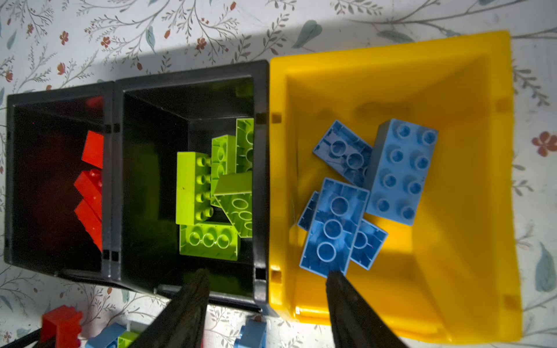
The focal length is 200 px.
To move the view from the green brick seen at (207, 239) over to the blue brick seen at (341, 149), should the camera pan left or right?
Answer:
right
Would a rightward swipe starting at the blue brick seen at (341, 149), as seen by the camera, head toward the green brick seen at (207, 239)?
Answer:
no
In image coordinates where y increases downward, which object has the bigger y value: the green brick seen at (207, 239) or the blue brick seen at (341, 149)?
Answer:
the green brick
